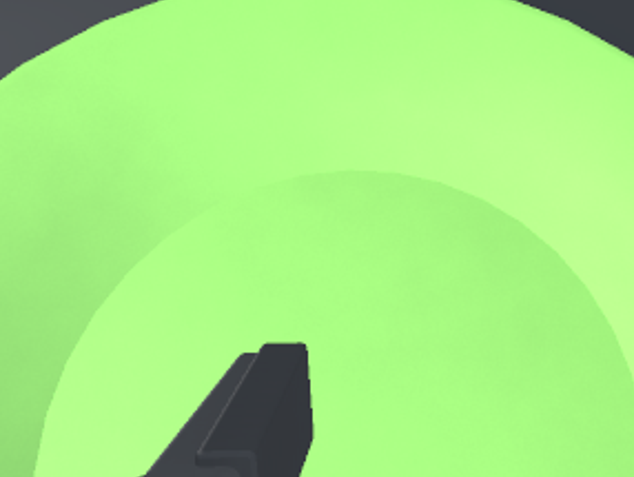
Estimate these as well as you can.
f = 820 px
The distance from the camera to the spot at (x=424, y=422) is 21.7 centimetres.
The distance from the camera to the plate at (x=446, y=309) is 22.6 centimetres.
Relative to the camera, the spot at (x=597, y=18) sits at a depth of 25.7 centimetres.
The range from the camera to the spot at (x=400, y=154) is 23.9 centimetres.
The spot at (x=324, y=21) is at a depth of 23.9 centimetres.
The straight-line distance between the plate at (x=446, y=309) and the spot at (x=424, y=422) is 3.0 centimetres.
